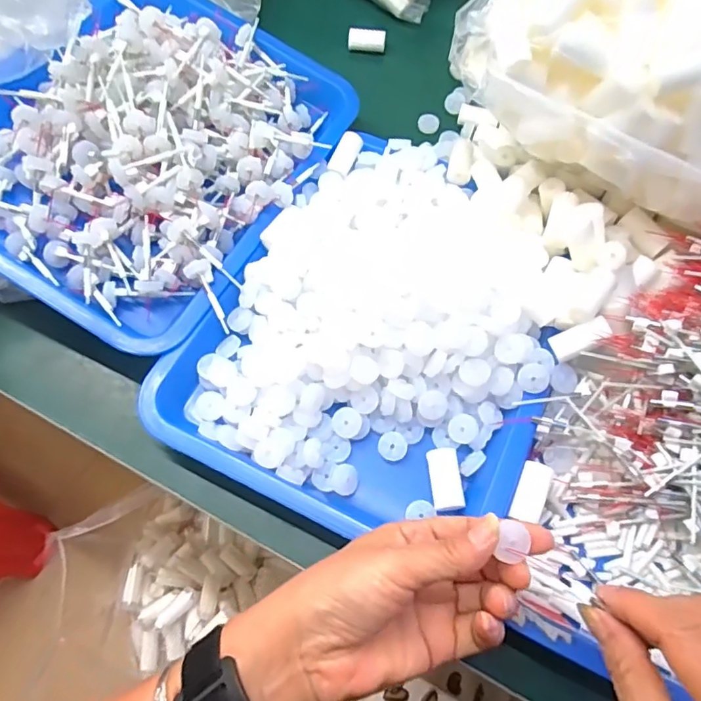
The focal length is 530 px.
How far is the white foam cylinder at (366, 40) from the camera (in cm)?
58.8
